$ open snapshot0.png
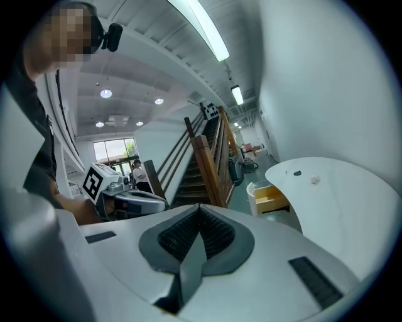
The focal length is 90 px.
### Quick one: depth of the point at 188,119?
3.63 meters.

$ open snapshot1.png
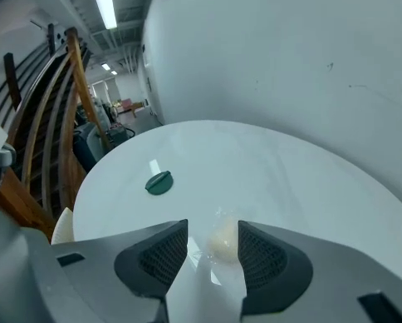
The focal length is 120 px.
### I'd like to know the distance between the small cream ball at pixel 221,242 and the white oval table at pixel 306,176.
0.20 meters.

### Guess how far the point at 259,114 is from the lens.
0.45 meters.

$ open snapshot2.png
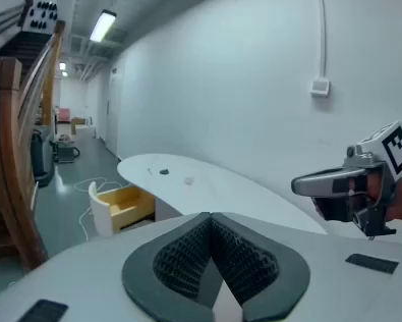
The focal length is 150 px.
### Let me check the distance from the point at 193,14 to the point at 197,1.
0.16 meters.

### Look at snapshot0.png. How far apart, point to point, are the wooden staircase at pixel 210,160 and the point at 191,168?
1.74 meters.

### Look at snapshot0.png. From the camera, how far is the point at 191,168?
2.84 meters.

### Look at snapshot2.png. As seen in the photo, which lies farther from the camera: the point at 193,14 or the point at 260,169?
The point at 193,14.

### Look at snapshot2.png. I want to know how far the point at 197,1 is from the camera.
1.04 meters.

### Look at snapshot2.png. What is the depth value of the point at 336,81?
0.54 meters.

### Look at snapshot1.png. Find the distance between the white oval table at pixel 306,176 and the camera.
0.19 meters.

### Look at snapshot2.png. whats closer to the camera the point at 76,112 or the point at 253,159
The point at 253,159.

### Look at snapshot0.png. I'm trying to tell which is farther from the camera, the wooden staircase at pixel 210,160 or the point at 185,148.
The point at 185,148.

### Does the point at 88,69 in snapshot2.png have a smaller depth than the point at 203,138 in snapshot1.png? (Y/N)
N.

